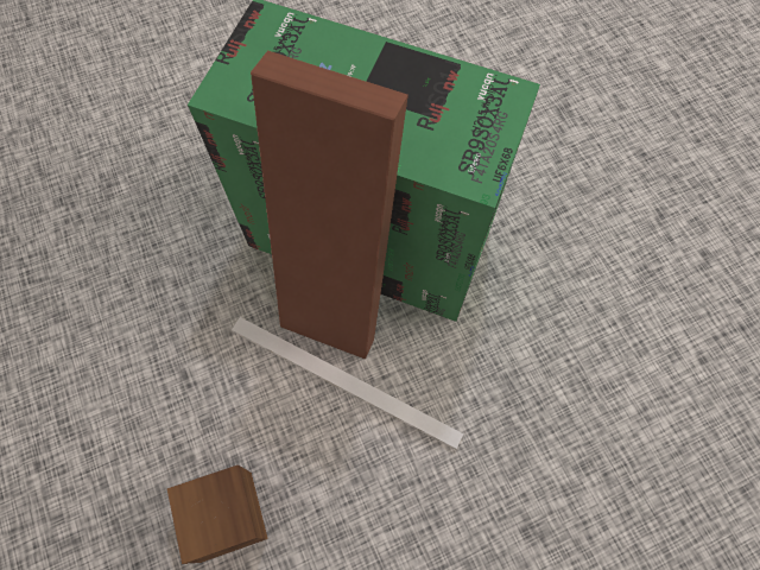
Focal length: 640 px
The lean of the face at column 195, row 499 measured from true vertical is 90 deg.
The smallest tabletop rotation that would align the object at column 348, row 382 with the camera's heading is 62 deg.
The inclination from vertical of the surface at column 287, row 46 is 90 deg.
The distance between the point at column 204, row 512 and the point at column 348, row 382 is 91 mm.
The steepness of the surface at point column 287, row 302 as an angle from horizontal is 78 deg.
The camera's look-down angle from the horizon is 67 deg.
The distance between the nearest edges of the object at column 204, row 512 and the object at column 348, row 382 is 56 mm.
